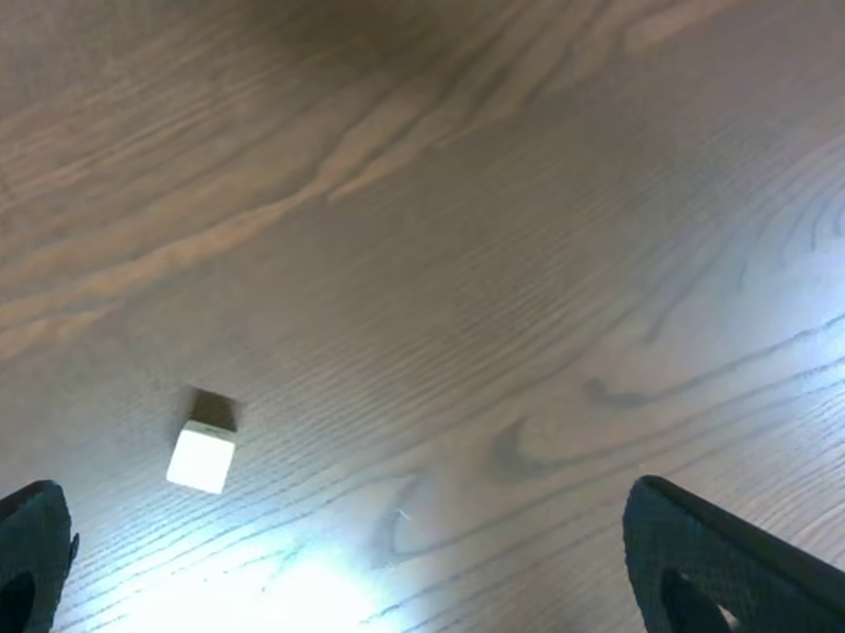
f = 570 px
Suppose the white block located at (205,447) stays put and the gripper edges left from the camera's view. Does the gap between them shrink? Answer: yes
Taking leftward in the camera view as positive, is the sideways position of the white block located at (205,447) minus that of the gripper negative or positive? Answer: positive
